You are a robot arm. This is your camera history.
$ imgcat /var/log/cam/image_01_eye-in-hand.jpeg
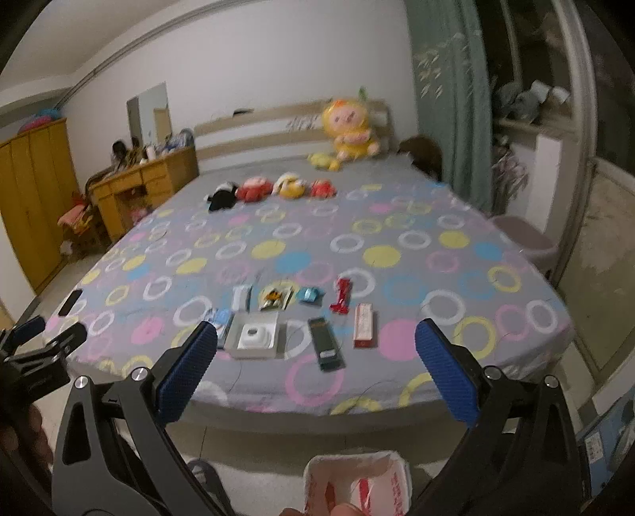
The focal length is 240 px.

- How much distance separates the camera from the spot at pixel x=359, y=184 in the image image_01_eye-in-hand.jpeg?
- ~1.28 metres
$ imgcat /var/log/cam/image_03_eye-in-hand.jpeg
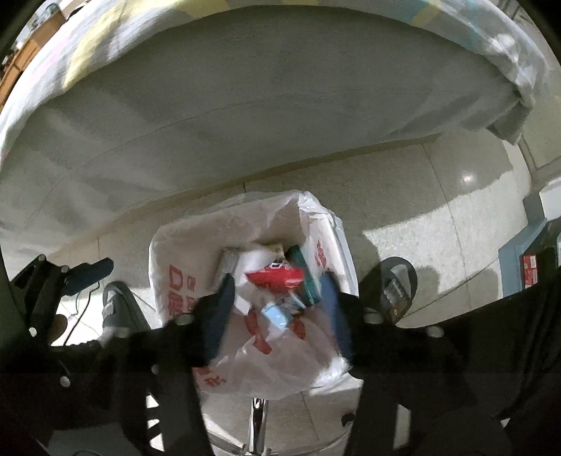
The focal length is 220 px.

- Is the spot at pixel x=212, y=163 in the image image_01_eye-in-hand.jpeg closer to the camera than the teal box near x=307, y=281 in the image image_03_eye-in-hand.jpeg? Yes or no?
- no
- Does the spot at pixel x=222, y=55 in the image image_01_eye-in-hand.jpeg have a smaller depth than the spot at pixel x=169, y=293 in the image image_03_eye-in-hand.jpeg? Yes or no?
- no
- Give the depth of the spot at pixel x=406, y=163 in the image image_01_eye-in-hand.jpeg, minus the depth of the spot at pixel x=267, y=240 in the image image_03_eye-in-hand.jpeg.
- 1.24 metres
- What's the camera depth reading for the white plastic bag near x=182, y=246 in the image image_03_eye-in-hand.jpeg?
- ~0.28 metres
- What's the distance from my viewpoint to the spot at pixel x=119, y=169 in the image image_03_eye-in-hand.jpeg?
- ~0.17 metres
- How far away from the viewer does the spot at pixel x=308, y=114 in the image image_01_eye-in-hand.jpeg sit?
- ~1.85 metres
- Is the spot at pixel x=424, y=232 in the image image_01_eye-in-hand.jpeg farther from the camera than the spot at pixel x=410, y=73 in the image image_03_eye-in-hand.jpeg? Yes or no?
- yes
